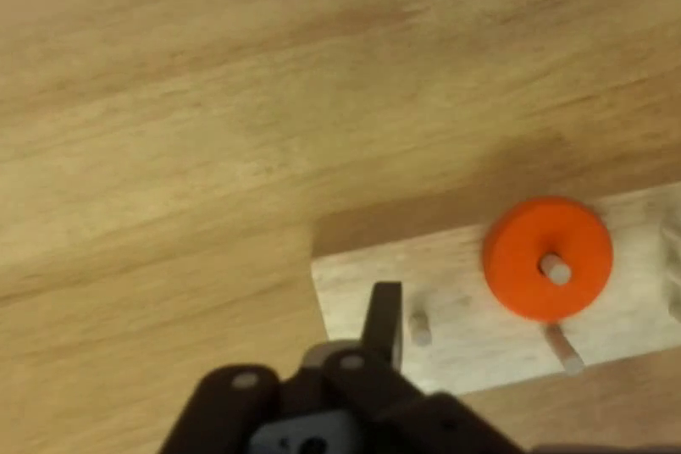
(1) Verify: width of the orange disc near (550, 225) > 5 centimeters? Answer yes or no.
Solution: no
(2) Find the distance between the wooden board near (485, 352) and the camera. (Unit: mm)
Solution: Estimated at 196 millimeters.
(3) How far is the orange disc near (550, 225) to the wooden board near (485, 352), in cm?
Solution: It comes to 4.7 centimeters.
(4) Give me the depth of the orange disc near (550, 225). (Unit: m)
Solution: 0.180 meters from the camera.
